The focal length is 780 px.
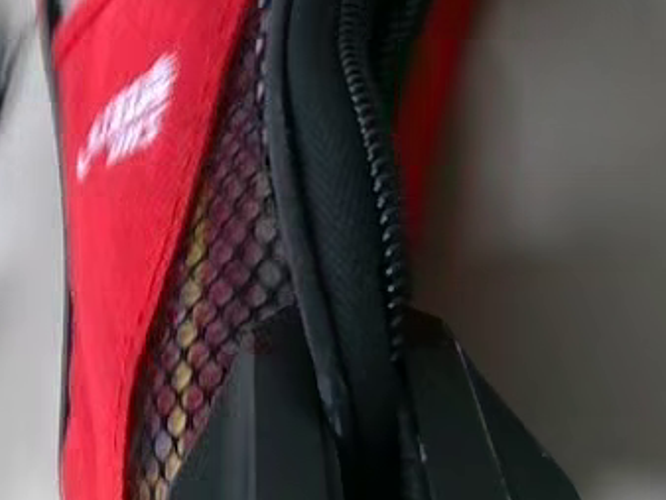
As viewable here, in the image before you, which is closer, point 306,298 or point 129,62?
point 306,298

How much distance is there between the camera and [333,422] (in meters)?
0.071

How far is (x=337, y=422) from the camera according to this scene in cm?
7.1

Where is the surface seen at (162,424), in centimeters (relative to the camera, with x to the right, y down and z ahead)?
(-2.4, 2.4, 10.7)

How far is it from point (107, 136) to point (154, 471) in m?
0.068

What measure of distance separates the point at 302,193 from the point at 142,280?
0.054 m

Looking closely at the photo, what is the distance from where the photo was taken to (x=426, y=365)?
7.6 cm

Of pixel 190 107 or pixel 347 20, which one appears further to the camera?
pixel 190 107

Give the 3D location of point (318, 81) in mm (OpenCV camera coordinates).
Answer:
(-2, -18, 84)

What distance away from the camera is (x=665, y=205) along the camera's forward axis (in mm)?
96

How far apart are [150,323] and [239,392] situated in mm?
46

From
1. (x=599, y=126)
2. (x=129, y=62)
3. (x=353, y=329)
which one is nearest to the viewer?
(x=353, y=329)

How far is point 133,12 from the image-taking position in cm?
14.3

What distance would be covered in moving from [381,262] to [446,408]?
15 mm

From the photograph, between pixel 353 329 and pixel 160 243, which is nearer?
pixel 353 329

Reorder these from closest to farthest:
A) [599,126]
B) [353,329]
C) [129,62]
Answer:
[353,329] → [599,126] → [129,62]

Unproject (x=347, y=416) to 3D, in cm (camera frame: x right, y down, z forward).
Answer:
(0.1, 1.5, 7.1)

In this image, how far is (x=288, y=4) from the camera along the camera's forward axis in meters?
0.087

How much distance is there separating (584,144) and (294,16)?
4.2cm

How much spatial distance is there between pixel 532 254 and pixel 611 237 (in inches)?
0.41

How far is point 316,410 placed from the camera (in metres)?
0.070

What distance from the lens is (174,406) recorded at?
105mm

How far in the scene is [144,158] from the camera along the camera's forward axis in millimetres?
134
